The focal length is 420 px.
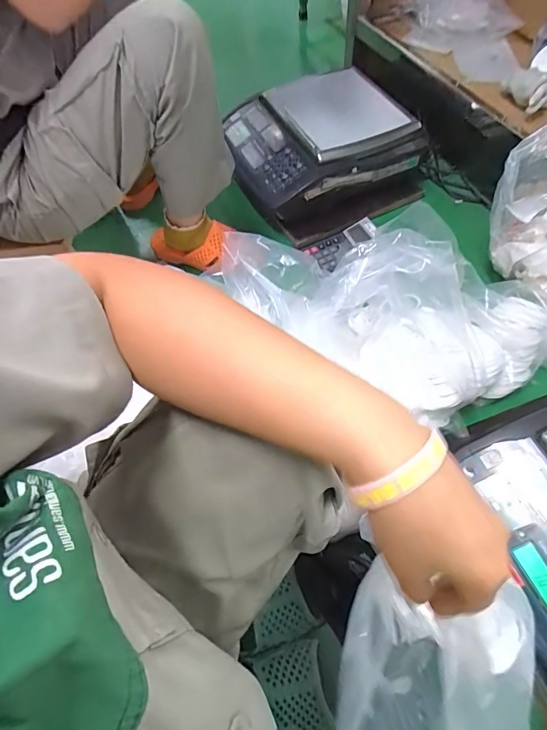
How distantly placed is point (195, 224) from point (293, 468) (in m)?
0.658

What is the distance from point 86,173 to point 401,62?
0.843m

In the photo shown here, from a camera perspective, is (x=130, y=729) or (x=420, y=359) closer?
(x=130, y=729)

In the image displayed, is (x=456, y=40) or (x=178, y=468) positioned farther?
(x=456, y=40)

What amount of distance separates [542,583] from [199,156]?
2.495 feet

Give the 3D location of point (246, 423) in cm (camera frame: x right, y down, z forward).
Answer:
(-1.4, 3.2, 22.6)

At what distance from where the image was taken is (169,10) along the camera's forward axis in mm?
502

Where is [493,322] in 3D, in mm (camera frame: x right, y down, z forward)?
(377, -72, 713)

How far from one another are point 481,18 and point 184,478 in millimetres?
1165

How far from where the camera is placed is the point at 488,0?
0.888m

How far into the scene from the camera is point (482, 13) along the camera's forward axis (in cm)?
90.5

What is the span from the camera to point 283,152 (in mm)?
880

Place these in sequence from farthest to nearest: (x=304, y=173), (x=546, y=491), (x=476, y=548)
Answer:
(x=304, y=173) → (x=546, y=491) → (x=476, y=548)

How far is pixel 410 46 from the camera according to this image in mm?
966

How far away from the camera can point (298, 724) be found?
467 millimetres

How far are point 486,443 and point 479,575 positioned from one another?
41.0 cm

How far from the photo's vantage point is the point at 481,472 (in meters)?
0.552

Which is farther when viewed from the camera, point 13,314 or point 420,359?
point 420,359

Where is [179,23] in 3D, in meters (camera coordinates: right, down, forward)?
(-0.106, -0.387, 0.472)

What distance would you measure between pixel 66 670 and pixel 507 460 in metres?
0.549

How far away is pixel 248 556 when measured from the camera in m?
0.301

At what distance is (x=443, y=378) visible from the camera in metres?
0.634

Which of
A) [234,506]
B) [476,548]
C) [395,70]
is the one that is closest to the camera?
[476,548]
